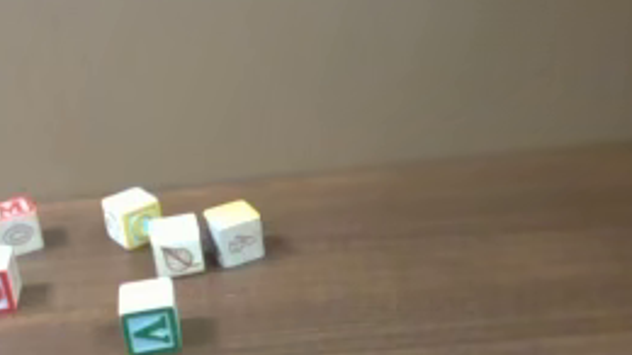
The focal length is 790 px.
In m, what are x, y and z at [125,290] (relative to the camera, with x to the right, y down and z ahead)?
(-0.106, 0.063, 0.440)

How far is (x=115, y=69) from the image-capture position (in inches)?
23.39

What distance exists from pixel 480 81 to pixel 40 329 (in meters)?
0.375

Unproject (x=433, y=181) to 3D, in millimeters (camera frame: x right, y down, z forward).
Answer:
(92, 3, 616)

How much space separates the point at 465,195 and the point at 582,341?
0.605 ft

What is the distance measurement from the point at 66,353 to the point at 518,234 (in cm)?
29.7

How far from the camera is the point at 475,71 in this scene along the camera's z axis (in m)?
0.624

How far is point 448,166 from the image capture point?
640 millimetres

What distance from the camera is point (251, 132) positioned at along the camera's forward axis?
2.054ft

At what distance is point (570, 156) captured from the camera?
64.0 centimetres

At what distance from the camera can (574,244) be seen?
1.680 ft

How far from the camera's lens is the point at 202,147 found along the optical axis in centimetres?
62.7

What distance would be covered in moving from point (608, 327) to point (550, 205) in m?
0.149

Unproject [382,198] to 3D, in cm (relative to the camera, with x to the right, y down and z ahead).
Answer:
(5.0, 1.6, 59.0)

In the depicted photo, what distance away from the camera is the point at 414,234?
1.769ft

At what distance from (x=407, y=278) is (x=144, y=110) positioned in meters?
0.253

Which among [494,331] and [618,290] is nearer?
[494,331]

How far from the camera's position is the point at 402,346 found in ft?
1.394

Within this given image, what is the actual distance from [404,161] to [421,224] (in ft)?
0.363
